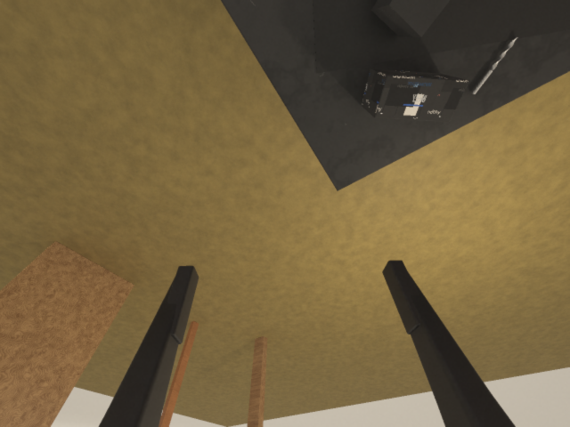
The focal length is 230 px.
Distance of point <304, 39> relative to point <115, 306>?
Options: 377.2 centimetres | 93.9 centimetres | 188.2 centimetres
188.2 centimetres
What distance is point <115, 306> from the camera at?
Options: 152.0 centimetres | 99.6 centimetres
152.0 centimetres
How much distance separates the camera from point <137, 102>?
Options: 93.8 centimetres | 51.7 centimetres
93.8 centimetres
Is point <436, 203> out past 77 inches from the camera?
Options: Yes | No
No
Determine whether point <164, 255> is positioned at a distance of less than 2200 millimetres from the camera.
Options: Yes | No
Yes
